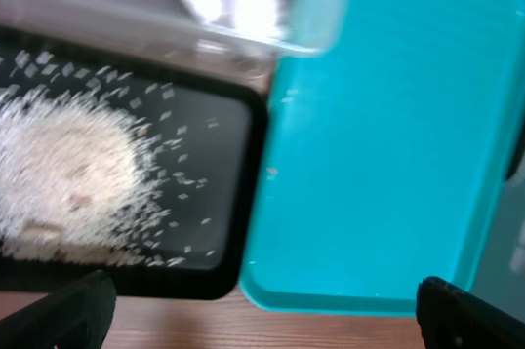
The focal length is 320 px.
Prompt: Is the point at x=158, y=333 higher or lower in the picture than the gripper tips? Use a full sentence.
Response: The point at x=158, y=333 is lower in the picture.

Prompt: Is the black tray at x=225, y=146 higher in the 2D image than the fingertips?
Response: Yes.

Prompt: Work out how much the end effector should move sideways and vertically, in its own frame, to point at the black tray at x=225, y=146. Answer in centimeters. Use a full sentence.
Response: Aligning the claw with the black tray at x=225, y=146 in the gripper frame takes 3.9cm to the left and 3.4cm down.

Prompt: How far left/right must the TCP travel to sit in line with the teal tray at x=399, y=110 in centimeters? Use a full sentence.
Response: The off-center distance of the teal tray at x=399, y=110 from the gripper centerline is 14.2cm to the right.

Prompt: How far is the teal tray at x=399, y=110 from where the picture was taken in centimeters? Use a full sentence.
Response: The teal tray at x=399, y=110 appears at a camera distance of 34.1cm.

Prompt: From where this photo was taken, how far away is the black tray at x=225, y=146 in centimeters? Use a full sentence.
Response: The distance from the camera to the black tray at x=225, y=146 is 29.6cm.

